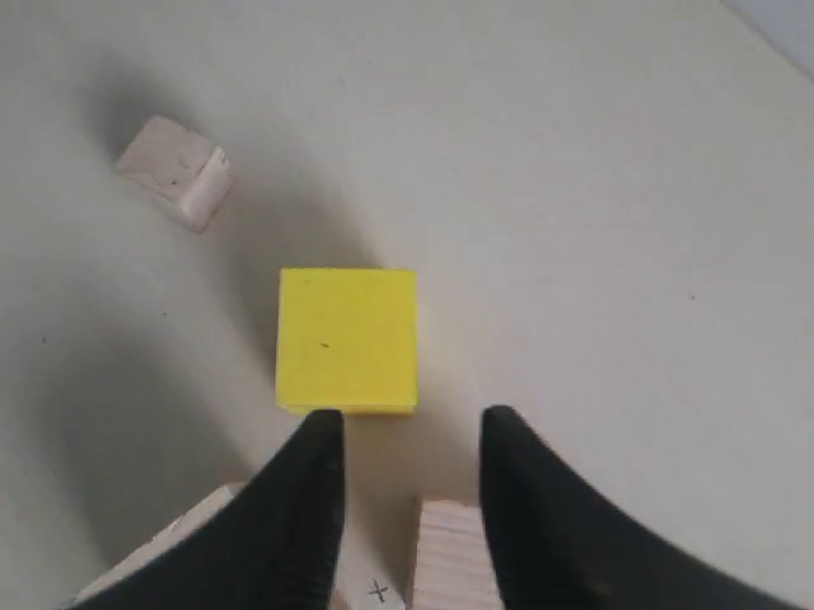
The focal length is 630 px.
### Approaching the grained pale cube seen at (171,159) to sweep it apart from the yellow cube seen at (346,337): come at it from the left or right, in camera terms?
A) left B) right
B)

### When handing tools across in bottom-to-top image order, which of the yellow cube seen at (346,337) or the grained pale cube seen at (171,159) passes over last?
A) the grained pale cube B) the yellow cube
A)

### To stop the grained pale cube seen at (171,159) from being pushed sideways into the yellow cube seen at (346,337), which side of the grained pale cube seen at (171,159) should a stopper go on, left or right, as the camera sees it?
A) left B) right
B)

